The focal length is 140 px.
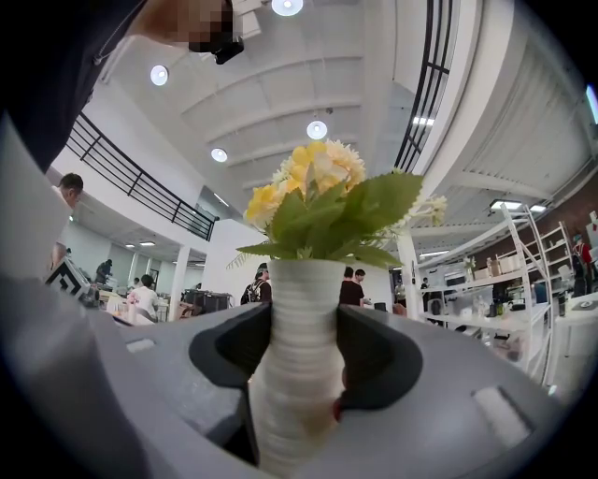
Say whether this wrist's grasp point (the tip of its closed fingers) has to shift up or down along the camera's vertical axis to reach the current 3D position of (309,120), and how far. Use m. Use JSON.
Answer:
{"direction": "up", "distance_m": 3.824}

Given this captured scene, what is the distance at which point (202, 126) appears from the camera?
3.556m

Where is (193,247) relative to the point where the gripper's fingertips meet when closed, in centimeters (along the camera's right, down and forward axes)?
(-337.0, 27.2, 373.8)

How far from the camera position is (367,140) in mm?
3764

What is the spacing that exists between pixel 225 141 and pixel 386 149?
5716 mm

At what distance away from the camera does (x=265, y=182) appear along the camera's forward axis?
613.4 centimetres

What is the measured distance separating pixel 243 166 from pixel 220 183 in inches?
46.75

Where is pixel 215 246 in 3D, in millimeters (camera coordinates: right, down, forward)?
(-2822, 309, 4256)

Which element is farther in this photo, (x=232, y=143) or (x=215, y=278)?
(x=232, y=143)

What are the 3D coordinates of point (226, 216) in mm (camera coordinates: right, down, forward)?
(-4019, -1115, 7109)

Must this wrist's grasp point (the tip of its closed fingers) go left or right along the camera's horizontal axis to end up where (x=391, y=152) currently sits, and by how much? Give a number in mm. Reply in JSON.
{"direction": "right", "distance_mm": 3175}

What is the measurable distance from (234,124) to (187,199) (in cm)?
294.6

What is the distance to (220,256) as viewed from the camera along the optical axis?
4.067 meters

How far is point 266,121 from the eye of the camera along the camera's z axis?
379.6 centimetres

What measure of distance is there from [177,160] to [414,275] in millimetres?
6924

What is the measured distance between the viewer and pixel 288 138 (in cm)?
441.6

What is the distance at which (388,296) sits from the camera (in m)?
4.733

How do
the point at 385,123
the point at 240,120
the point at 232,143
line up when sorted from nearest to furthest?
the point at 385,123, the point at 240,120, the point at 232,143

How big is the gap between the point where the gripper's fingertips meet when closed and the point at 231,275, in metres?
4.236

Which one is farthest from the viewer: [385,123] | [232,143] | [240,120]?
[232,143]

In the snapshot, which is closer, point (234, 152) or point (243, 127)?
point (243, 127)

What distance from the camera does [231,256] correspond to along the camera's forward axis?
3976 mm

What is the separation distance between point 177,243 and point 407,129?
6.311 meters

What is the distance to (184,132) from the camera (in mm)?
3322

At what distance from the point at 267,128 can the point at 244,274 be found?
15.516 ft

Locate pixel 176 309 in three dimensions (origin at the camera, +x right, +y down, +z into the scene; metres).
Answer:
(-3.280, 1.896, 2.762)

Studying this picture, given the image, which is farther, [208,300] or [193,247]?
[193,247]
